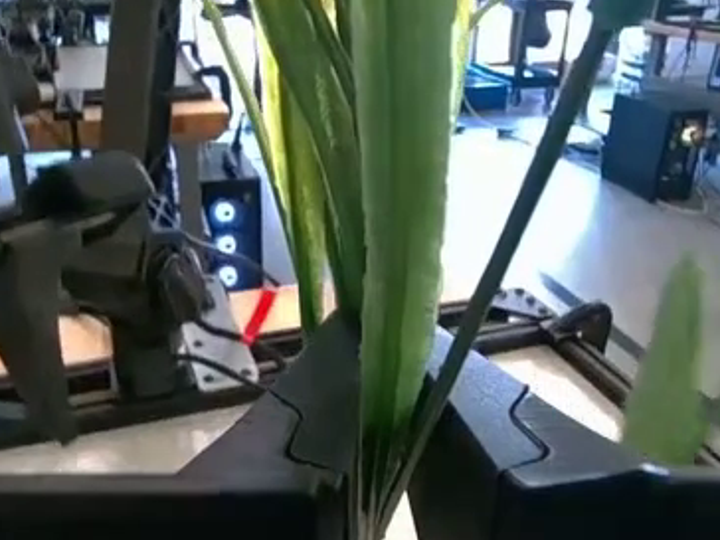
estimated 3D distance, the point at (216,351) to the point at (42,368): 11 inches
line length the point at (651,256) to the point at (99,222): 113 inches
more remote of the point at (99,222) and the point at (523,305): the point at (523,305)
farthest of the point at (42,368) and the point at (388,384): the point at (42,368)
